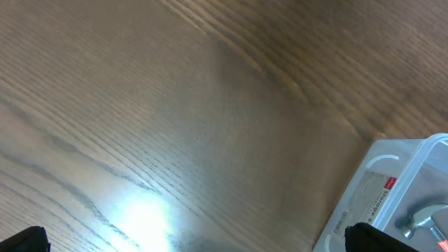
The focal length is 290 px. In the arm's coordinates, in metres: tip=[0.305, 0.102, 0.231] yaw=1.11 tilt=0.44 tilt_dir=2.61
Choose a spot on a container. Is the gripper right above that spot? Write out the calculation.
Container: at (441, 183)
Spot straight below the gripper: (200, 160)
Offset right in the picture ≈ 0.285 m
Offset up in the picture ≈ -0.026 m
Picture right, in the arm's axes = (cos(yaw), sin(yaw)) = (cos(1.11), sin(1.11)) = (0.445, 0.896)
Picture up, in the arm's axes = (-sin(yaw), cos(yaw)) = (-0.896, 0.445)
Move = offset right × picture right + offset up × picture up = 0.285 × (0.445, 0.896) + (-0.026) × (-0.896, 0.445) = (0.150, 0.244) m
Goal = tip + move = (0.305, 0.102) + (0.150, 0.244) = (0.455, 0.346) m
Distance to move = √(0.150² + 0.244²) = 0.286 m
Lined up (within 0.02 m)? 0.286 ≥ 0.02, so no
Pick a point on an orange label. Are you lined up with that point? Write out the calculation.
Orange label: at (447, 247)
Spot straight below the gripper: (200, 160)
Offset right in the picture ≈ 0.290 m
Offset up in the picture ≈ -0.100 m
Picture right, in the arm's axes = (cos(yaw), sin(yaw)) = (cos(1.11), sin(1.11)) = (0.445, 0.896)
Picture up, in the arm's axes = (-sin(yaw), cos(yaw)) = (-0.896, 0.445)
Move = offset right × picture right + offset up × picture up = 0.290 × (0.445, 0.896) + (-0.100) × (-0.896, 0.445) = (0.219, 0.215) m
Goal = tip + move = (0.305, 0.102) + (0.219, 0.215) = (0.524, 0.317) m
Distance to move = √(0.219² + 0.215²) = 0.307 m
Lined up (within 0.02 m)? 0.307 ≥ 0.02, so no
